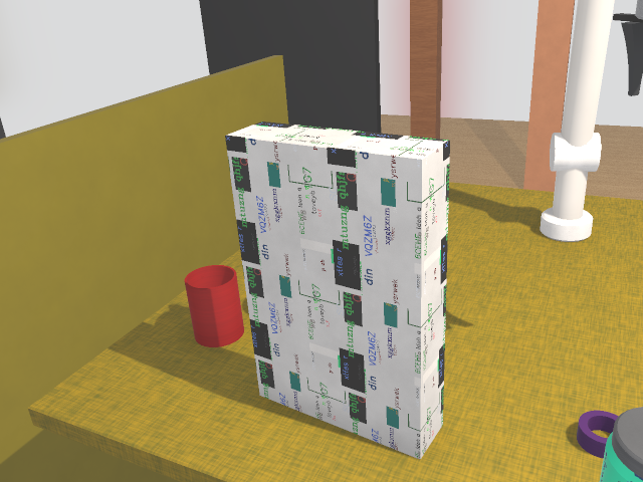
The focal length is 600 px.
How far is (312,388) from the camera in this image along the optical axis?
0.647m

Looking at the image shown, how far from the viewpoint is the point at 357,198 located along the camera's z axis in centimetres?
51.8

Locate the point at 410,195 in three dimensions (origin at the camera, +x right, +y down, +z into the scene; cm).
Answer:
(7.2, -3.7, 48.7)

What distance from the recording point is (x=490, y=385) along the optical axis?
2.283 feet

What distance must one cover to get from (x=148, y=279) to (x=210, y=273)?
0.304 metres

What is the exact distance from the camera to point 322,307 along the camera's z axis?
23.32 inches

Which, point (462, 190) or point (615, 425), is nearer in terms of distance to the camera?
point (615, 425)

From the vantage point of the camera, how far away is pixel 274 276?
0.612 meters

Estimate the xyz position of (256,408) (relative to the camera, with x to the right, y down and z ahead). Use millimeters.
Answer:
(-74, 190, 686)

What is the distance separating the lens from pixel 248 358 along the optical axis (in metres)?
0.773

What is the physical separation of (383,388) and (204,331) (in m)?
0.298

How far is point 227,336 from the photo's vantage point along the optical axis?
800 millimetres

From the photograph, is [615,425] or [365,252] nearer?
[615,425]

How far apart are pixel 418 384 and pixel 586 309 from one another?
38.2 cm

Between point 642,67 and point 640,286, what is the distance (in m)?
0.393

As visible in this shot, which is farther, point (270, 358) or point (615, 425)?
point (270, 358)

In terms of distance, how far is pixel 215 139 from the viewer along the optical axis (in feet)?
3.962
